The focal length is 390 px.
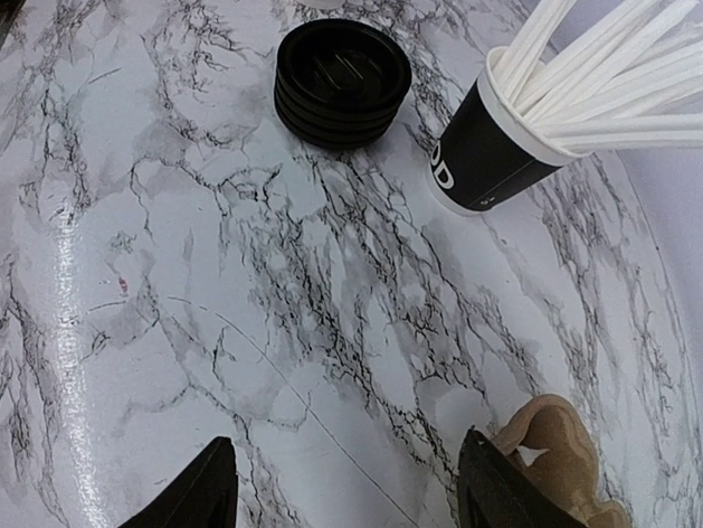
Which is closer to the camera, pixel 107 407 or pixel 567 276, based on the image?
pixel 107 407

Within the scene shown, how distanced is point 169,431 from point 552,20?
326 millimetres

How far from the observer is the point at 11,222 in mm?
181

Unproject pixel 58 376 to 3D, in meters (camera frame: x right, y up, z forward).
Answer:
(-0.163, -0.063, 0.166)

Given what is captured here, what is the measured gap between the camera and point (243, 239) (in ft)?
0.751

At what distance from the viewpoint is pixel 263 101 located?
0.269 meters

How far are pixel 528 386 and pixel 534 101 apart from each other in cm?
20.3

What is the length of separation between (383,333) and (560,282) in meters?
0.177

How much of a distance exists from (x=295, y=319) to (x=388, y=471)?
0.108m

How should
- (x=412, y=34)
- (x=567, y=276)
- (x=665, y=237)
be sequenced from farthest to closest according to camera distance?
1. (x=665, y=237)
2. (x=412, y=34)
3. (x=567, y=276)

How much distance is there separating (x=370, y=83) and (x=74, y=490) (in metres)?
0.318

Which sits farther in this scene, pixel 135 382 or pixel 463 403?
pixel 463 403

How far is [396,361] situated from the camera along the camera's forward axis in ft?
0.763

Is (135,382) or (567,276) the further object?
(567,276)

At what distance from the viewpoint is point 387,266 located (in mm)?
253

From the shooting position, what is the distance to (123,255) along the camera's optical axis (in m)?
0.201

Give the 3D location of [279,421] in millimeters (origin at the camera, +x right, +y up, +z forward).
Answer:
(-39, -87, 200)

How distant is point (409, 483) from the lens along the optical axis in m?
0.208

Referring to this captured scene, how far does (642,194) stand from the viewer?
0.417 m

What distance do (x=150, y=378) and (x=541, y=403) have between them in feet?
0.745

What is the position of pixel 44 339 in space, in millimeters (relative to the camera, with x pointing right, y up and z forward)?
(-176, -44, 169)

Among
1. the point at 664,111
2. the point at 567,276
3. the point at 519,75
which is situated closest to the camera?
the point at 664,111

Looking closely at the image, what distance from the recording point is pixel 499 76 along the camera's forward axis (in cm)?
22.0
